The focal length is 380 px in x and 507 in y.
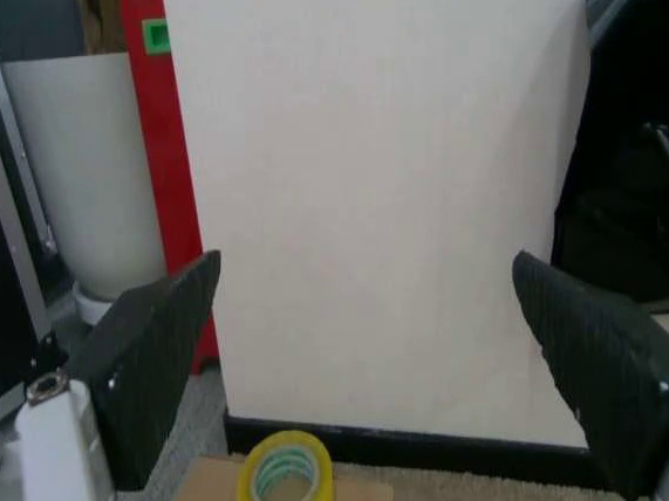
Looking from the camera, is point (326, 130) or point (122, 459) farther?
point (326, 130)

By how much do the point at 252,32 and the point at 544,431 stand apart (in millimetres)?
556

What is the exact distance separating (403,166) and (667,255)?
0.941 feet

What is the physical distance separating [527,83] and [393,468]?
1.449 ft

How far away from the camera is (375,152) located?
1.534 ft

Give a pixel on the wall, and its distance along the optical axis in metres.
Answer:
(374, 366), 0.548 metres

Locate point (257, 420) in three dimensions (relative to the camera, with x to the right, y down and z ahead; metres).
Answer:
(-0.126, 0.210, 0.615)

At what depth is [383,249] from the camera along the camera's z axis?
1.636ft

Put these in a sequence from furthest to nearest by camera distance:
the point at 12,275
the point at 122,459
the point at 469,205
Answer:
the point at 12,275, the point at 469,205, the point at 122,459

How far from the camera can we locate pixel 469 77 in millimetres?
425

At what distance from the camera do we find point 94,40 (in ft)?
2.70

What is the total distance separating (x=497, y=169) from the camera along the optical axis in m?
0.45

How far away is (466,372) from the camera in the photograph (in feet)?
1.71

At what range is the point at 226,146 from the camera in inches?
19.76

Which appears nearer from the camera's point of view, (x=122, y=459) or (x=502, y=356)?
(x=122, y=459)

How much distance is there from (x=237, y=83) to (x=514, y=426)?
51.5 cm

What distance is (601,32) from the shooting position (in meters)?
0.34

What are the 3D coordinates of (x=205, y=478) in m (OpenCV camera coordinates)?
(-0.182, 0.242, 0.528)
